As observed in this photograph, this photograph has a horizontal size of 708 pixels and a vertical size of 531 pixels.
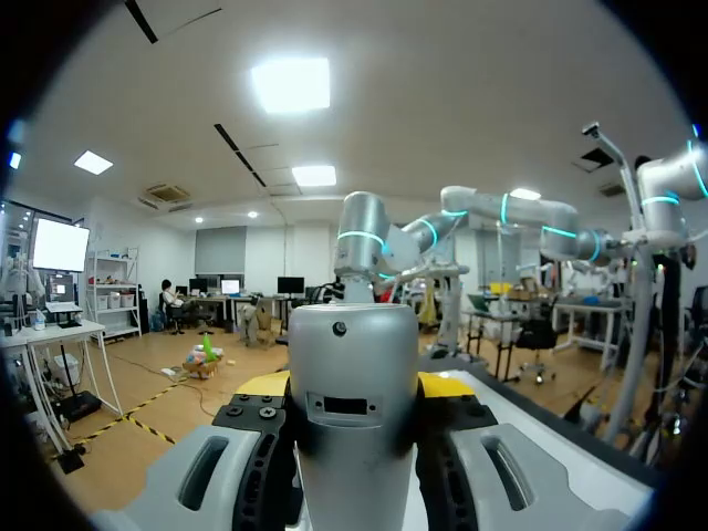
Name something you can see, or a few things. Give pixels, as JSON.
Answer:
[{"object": "probe", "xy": [354, 408]}]

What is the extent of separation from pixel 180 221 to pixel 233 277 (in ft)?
6.130

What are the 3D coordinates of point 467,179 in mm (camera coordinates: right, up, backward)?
(1663, 1449, -3140)

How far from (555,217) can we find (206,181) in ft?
12.976

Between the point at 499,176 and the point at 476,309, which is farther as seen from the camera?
the point at 499,176

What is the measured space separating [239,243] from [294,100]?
404.9 cm

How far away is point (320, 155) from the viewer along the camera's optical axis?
8.579 feet

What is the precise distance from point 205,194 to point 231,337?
2.658m

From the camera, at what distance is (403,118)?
191.9 centimetres

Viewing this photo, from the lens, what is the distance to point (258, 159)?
8.310 feet

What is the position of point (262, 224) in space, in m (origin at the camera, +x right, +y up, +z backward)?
(-2.169, 1.114, -4.866)

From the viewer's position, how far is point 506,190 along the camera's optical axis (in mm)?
3325

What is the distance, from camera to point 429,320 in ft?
14.264

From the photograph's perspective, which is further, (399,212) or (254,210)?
(399,212)

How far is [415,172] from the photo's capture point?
305.5 cm

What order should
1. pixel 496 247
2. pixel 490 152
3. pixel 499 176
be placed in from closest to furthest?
pixel 490 152 < pixel 499 176 < pixel 496 247

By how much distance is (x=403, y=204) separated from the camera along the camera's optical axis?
4.236m

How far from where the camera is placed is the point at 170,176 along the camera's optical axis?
7.770 ft
